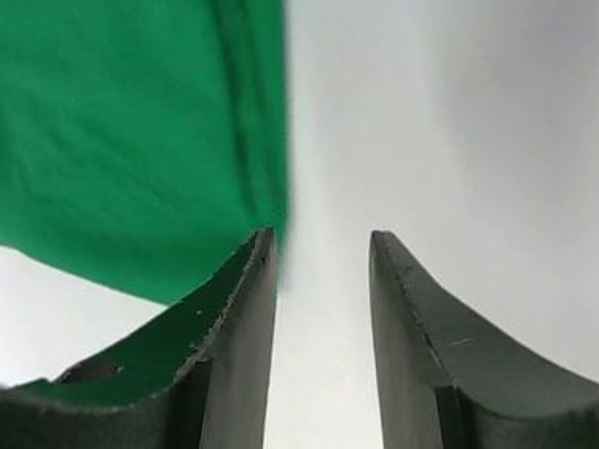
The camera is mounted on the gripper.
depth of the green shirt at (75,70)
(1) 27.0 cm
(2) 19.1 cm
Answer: 1
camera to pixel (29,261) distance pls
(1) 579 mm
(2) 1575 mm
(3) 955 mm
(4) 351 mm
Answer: 4
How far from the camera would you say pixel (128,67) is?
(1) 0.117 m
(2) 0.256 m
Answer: 2
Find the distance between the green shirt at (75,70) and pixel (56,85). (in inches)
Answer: 0.6 in
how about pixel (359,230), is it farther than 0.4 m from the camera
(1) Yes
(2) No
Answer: 2
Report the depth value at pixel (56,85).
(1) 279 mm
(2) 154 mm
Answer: 1
